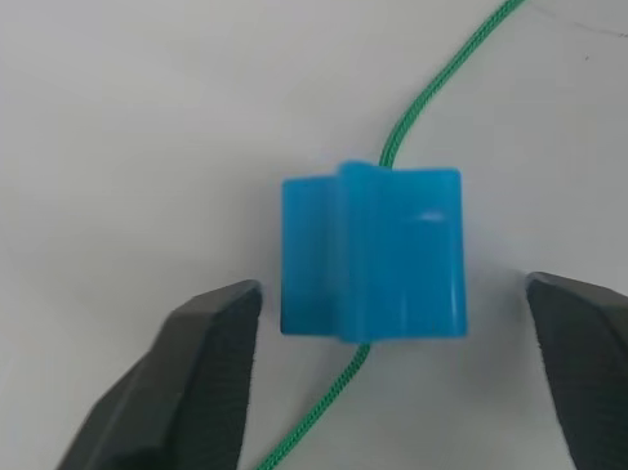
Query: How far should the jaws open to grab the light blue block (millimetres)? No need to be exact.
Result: ~33 millimeters
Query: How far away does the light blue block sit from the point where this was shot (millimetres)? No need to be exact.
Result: ~90 millimeters
